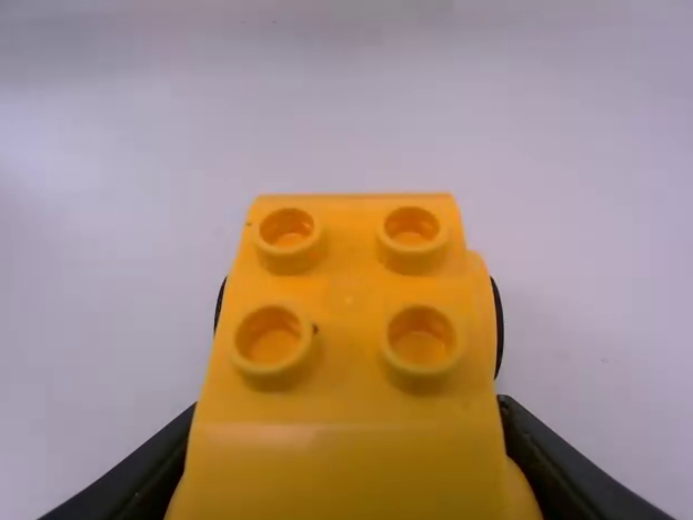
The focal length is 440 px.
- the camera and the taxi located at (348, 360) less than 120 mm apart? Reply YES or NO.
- YES.
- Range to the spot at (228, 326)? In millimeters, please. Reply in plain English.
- Close to 65 mm.
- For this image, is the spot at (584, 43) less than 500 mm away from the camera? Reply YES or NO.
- YES.
